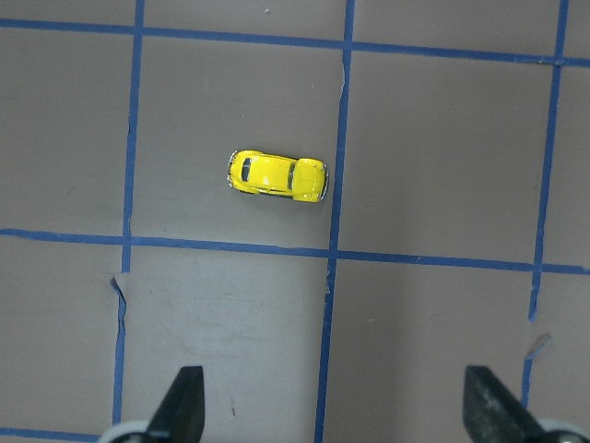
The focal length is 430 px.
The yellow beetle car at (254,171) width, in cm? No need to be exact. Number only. 4
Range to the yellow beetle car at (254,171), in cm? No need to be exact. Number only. 47
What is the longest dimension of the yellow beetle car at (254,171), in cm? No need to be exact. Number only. 12
